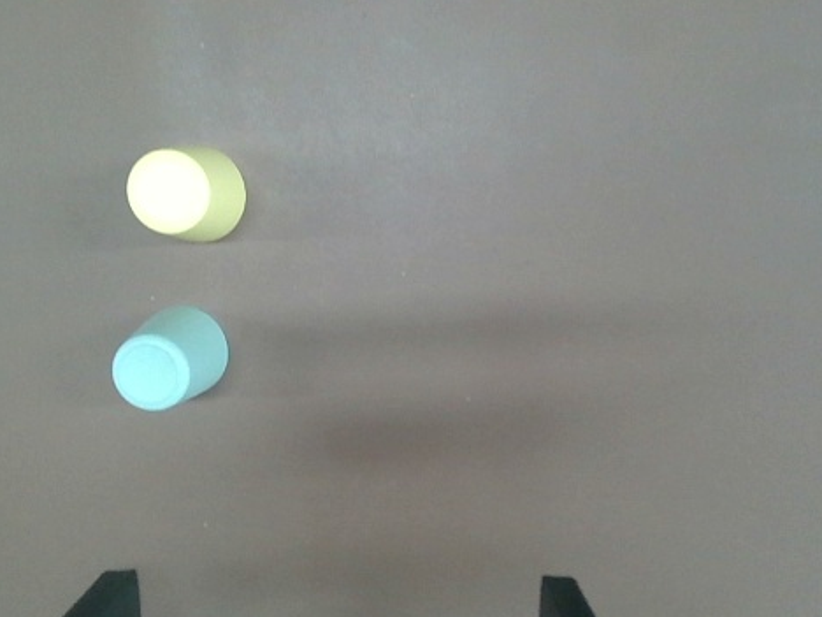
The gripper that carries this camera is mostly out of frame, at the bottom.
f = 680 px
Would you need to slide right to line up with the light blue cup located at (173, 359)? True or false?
false

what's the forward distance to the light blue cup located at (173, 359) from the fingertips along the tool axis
~32.5 cm

